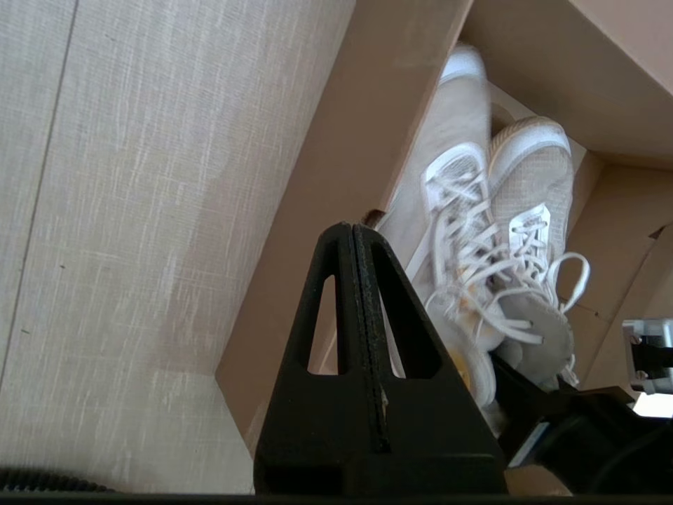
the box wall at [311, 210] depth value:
28.5 centimetres
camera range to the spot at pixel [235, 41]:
28.5 centimetres
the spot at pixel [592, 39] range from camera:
27.3 centimetres
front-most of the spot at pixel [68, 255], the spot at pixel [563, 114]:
The spot at pixel [68, 255]
